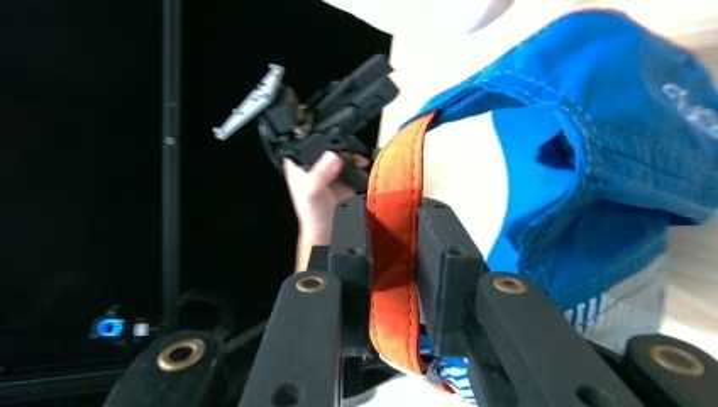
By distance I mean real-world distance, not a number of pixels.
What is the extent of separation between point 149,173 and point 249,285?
51.0 centimetres

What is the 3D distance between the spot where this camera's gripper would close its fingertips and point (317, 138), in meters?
0.258

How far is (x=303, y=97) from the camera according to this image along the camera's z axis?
1.235 m

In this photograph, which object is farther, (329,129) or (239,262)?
(239,262)

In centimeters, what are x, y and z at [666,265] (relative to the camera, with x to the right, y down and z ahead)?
(17.2, 3.5, 20.4)

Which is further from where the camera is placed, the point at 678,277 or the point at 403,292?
the point at 678,277

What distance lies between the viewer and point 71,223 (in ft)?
3.661

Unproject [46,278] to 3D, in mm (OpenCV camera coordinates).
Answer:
(-970, 236, 1137)

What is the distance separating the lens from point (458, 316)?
3.14 inches

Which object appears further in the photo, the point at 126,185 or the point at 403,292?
the point at 126,185

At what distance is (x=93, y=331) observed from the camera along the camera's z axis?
121.7cm

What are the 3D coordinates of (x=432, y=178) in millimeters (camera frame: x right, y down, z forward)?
(91, -30, 451)

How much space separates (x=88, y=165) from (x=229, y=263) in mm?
522

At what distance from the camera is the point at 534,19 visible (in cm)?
30.7

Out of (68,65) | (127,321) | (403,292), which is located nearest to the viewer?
(403,292)

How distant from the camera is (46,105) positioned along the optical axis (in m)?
1.023

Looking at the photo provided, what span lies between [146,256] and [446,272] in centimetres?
134.5

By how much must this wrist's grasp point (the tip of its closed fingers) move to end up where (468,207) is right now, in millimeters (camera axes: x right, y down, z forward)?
(105, -2, 269)

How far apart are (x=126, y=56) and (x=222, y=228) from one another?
583 millimetres

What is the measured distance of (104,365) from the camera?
1.203 meters

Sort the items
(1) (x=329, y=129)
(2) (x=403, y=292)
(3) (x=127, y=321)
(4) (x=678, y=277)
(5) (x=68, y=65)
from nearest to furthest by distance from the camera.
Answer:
(2) (x=403, y=292), (4) (x=678, y=277), (1) (x=329, y=129), (5) (x=68, y=65), (3) (x=127, y=321)

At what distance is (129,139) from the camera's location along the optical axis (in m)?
1.101

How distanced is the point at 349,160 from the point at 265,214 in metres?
0.966

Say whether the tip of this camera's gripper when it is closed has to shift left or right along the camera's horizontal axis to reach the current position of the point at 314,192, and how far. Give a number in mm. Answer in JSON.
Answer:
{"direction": "left", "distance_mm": 55}

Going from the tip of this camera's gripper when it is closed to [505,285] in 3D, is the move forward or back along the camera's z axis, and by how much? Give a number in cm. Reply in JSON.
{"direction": "back", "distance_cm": 4.0}

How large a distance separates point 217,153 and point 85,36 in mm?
459

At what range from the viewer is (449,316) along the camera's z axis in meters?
0.080
